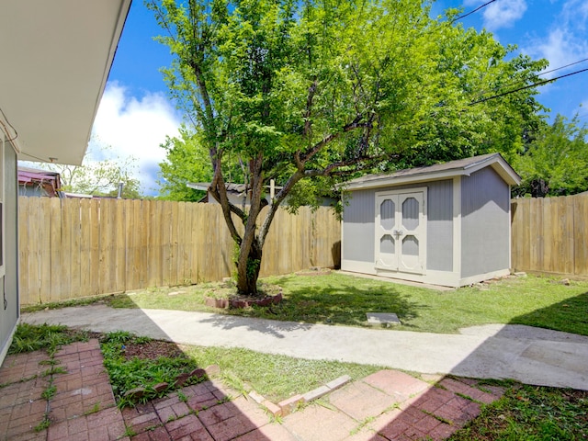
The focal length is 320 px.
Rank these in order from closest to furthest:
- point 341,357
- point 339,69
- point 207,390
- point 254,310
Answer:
point 207,390
point 341,357
point 339,69
point 254,310

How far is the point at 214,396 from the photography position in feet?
7.85

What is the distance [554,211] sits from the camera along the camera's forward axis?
765 cm

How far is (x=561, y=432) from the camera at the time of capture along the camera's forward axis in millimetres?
1984

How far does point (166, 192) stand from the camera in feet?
69.8

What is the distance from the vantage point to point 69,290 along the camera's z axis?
213 inches

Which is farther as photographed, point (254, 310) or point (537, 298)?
point (537, 298)

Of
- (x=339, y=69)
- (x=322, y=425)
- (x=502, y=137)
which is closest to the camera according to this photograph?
(x=322, y=425)

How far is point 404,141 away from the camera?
181 inches

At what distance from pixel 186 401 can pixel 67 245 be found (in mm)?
4415

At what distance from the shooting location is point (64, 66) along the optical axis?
2.35m

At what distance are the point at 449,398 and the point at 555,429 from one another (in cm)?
61

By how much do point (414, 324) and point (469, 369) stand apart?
4.39ft

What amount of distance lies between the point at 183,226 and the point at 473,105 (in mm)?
11287

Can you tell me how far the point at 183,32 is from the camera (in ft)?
13.6

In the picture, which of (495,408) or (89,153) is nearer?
(495,408)

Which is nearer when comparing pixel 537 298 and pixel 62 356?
pixel 62 356

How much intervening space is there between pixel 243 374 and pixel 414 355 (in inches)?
66.5

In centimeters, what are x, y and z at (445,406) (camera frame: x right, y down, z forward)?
(107, 131, 225)

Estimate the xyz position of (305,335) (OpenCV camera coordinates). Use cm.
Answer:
(13, 135, 374)

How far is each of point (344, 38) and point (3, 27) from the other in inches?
139

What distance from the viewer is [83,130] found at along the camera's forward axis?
13.0 feet

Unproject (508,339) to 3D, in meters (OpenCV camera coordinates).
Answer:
(2.44, 1.36, 3.63)
